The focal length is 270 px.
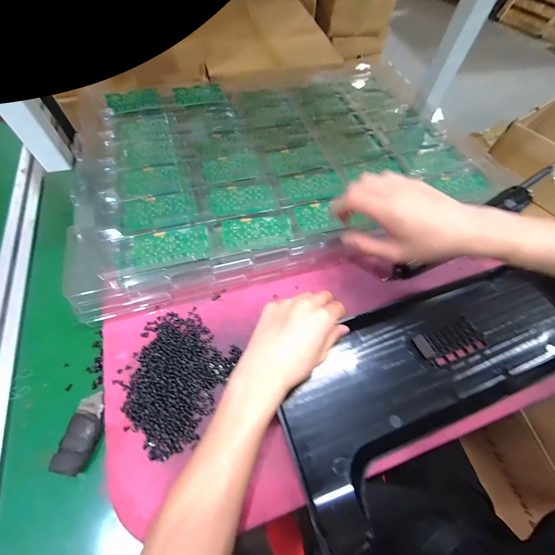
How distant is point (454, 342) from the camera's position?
0.342 meters

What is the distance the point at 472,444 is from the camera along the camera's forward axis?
0.674 meters

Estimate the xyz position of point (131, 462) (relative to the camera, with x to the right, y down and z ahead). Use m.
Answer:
(-0.146, 0.184, 0.266)

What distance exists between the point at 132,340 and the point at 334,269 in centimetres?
28.2

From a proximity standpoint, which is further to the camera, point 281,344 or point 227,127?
point 227,127

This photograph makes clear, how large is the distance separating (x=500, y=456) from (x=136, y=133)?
1039 millimetres

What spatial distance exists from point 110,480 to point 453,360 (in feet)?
1.309

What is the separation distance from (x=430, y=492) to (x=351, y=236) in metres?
0.428

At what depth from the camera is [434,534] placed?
379mm

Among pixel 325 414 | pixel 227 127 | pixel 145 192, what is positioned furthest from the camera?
pixel 227 127

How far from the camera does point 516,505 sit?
602 mm

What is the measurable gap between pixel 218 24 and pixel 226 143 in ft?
2.641

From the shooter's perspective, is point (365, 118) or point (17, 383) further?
point (365, 118)

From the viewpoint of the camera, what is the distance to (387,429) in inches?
11.55

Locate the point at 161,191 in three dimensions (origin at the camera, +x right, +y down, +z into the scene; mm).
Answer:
(-173, -128, 399)

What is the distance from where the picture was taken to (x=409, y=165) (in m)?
0.464

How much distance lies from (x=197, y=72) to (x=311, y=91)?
529mm

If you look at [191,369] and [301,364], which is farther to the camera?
[191,369]

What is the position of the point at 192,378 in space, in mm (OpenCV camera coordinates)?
(-97, 116, 305)

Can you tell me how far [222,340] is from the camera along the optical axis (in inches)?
13.18

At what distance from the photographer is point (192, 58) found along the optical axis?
2.810 feet

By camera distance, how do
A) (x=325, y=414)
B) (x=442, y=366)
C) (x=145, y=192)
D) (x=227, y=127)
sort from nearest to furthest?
(x=325, y=414) < (x=442, y=366) < (x=145, y=192) < (x=227, y=127)

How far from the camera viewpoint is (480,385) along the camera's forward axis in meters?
0.318
